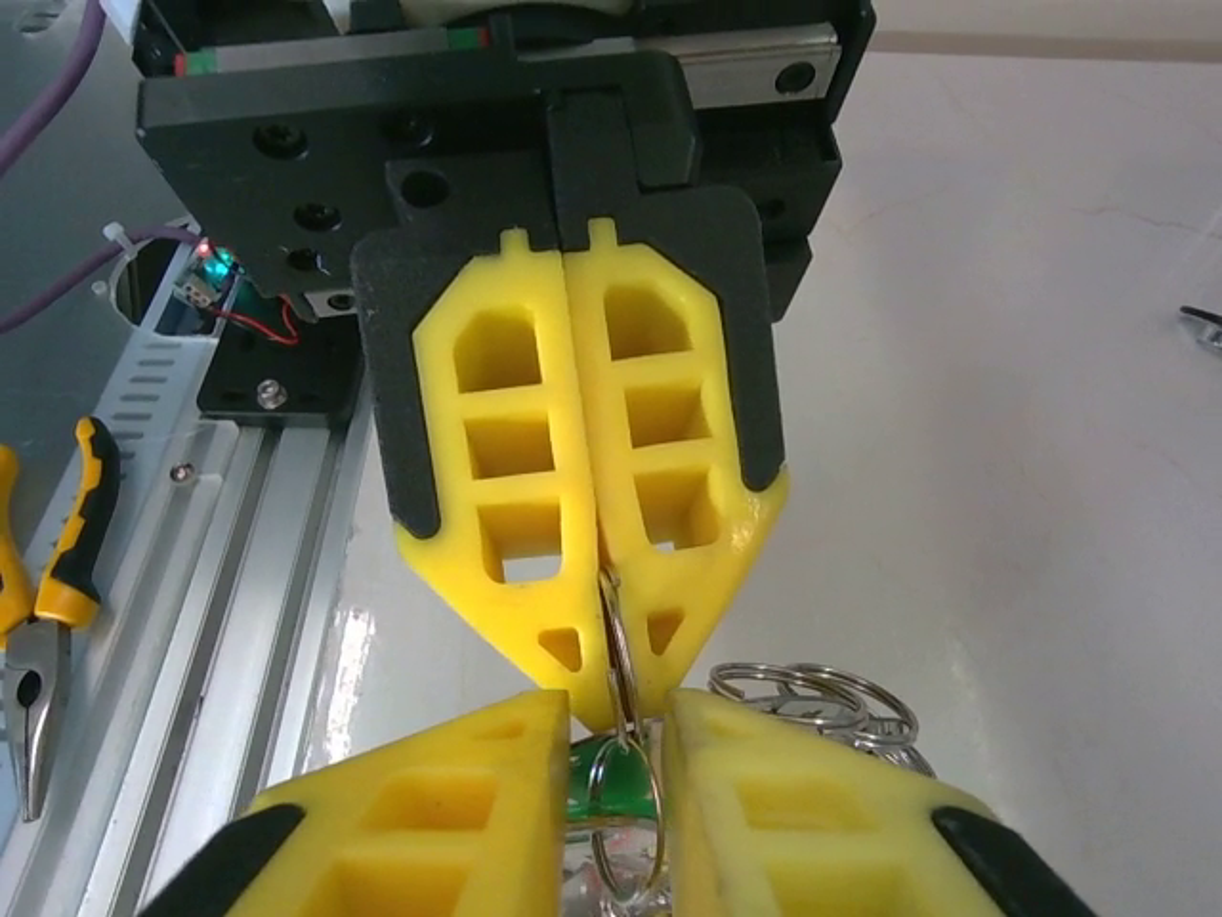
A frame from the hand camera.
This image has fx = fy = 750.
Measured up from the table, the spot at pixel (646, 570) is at 19.2 cm.
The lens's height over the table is 27.8 cm.
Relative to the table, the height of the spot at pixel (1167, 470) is 0.0 cm.
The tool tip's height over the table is 18.2 cm.
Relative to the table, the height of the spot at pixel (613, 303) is 21.0 cm.
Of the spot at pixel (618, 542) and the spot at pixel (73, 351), the spot at pixel (73, 351) is lower.
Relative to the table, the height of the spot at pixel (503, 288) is 21.2 cm.
